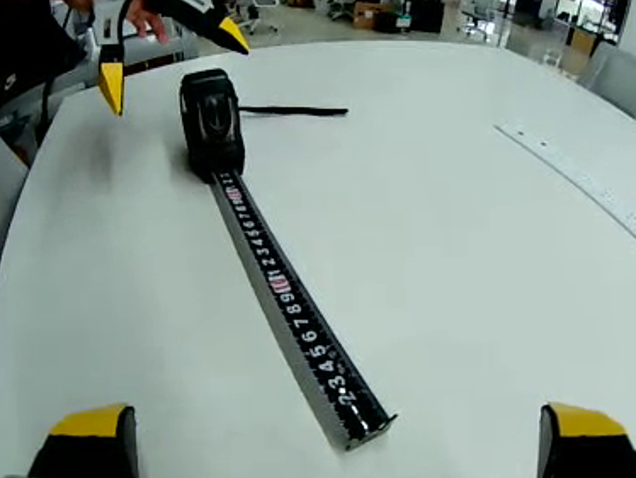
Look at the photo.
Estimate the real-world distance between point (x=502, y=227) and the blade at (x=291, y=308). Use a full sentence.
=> A straight line from point (x=502, y=227) to the blade at (x=291, y=308) would be 19 centimetres long.
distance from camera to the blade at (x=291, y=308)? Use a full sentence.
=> The range from the camera to the blade at (x=291, y=308) is 20 centimetres.
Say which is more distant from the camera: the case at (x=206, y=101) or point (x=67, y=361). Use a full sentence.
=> Comparing point (x=67, y=361) and the case at (x=206, y=101), the more distant object is the case at (x=206, y=101).
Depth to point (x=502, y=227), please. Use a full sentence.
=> In camera coordinates, point (x=502, y=227) has a depth of 27 centimetres.
